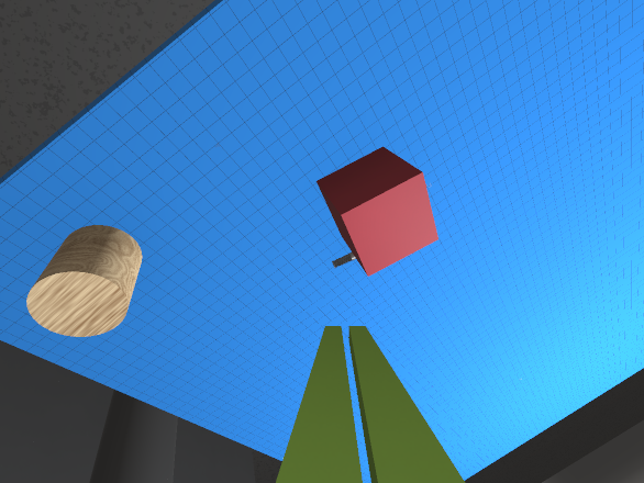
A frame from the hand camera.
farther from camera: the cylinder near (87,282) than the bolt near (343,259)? no
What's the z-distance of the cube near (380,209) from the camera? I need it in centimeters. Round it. ~17 cm
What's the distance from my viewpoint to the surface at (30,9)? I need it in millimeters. ~630 mm
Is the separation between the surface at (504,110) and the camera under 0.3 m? yes
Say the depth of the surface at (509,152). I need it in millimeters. ~238 mm
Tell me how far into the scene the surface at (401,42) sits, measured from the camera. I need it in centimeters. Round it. ~18 cm
